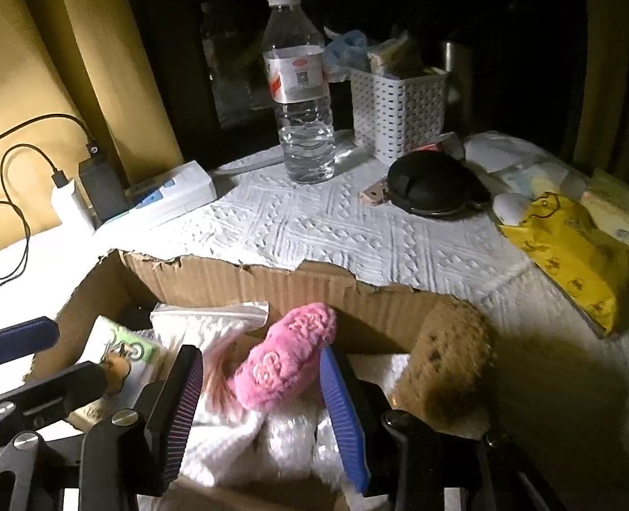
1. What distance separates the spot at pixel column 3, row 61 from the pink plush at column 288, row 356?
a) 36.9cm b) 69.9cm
a) 36.9cm
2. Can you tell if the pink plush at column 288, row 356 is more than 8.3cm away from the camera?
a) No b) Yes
b) Yes
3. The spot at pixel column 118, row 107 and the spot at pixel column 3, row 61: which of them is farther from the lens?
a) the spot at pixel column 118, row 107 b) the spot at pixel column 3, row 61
a) the spot at pixel column 118, row 107
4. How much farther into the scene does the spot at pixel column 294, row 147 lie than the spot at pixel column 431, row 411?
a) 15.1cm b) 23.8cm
b) 23.8cm
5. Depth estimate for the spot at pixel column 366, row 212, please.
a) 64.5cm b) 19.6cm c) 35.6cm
c) 35.6cm
